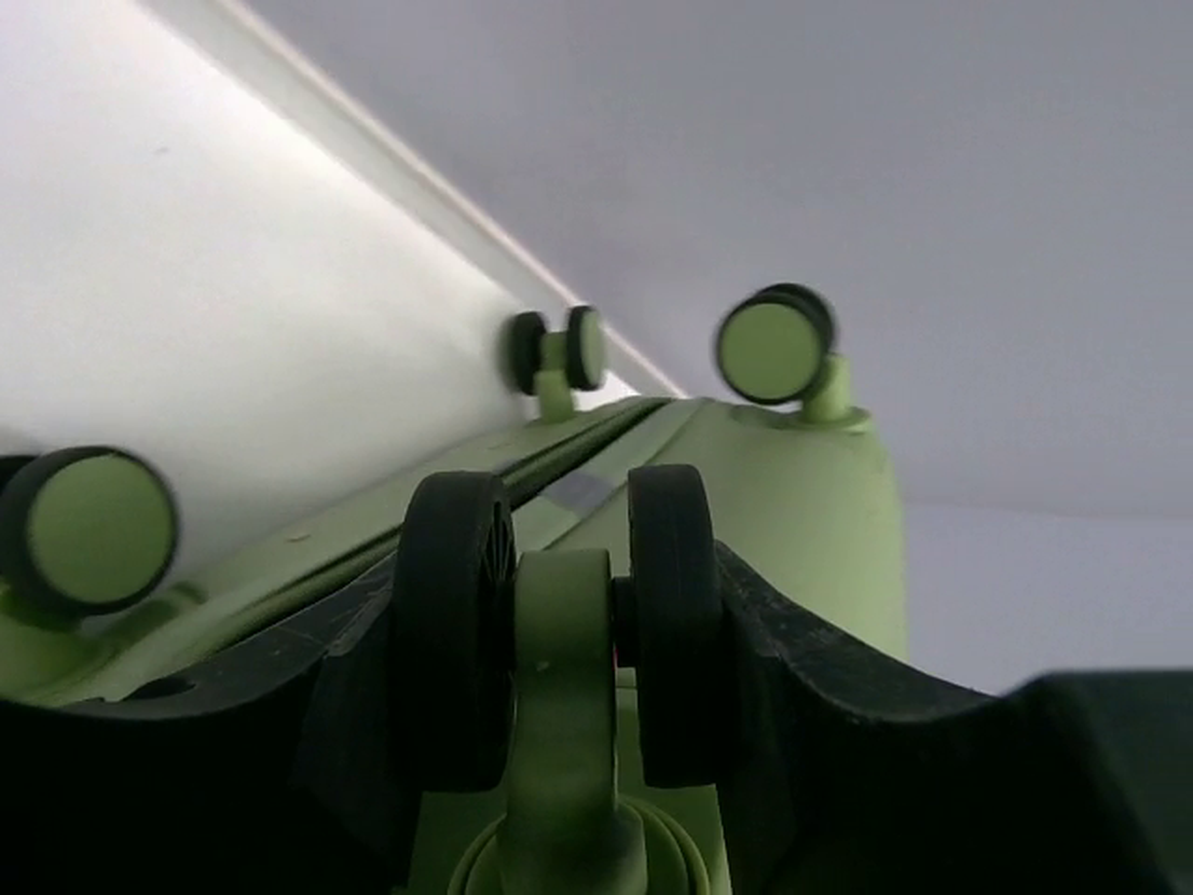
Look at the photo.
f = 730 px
Q1. Which one's further back, the twin black caster wheel at (x=582, y=344) or the black-rimmed caster wheel at (x=776, y=340)?
A1. The twin black caster wheel is deeper.

Q2. open gripper how much for the black-rimmed caster wheel at (x=776, y=340) in centimeters?
A2. Roughly 5.0 centimeters.

Q3. Length of the straight line joining the twin black caster wheel at (x=582, y=344) and the black-rimmed caster wheel at (x=776, y=340) in centimeters?
A3. Around 12.1 centimeters.

